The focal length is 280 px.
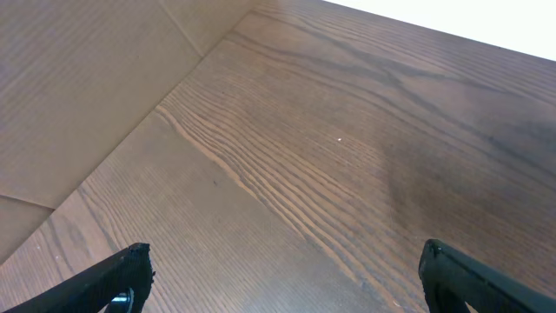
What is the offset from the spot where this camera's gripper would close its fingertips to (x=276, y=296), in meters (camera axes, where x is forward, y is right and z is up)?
(0.219, -0.002, -0.121)

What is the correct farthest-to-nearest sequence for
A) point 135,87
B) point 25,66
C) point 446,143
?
point 135,87, point 25,66, point 446,143

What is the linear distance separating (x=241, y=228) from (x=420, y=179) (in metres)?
0.22

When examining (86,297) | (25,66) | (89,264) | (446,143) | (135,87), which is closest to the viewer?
(86,297)

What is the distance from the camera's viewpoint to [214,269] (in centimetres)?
34.9

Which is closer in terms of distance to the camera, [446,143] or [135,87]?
[446,143]

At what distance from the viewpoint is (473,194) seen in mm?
302

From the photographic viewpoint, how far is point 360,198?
336 mm

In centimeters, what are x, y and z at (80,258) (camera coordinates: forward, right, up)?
(42.0, -29.9, -15.2)

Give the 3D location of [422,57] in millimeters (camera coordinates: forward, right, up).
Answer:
(400, 204, 142)

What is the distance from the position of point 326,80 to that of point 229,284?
1.036 feet

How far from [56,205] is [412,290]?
0.56 meters

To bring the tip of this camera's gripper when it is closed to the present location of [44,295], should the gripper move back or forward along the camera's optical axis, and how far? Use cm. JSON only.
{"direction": "back", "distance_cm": 3.4}

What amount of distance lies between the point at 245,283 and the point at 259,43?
406 mm

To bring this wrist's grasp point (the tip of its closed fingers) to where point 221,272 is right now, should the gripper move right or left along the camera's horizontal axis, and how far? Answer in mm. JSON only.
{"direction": "left", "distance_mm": 70}

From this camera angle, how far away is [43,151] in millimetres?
433

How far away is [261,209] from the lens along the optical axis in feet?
1.21

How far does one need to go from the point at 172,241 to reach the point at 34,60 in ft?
1.01

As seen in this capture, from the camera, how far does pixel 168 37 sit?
0.49 m

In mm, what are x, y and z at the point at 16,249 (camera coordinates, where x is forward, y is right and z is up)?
(469, -441, -156)

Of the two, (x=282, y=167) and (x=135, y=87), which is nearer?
(x=282, y=167)

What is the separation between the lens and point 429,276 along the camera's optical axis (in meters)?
0.09

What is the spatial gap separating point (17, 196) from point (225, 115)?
0.35m

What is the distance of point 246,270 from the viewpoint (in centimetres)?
33.7

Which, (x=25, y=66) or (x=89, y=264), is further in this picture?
(x=89, y=264)

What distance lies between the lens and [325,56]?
0.46 metres

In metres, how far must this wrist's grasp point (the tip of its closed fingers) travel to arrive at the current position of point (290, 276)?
0.25
